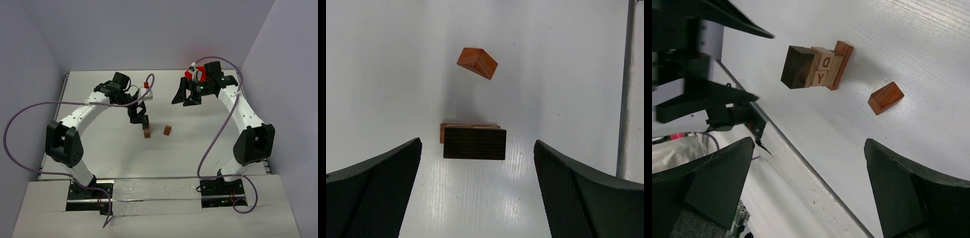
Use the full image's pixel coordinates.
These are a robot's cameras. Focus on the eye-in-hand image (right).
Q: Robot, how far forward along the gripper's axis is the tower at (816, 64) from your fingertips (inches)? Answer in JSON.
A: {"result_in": 7.3}
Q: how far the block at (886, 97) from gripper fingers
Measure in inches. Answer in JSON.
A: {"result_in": 7.9}
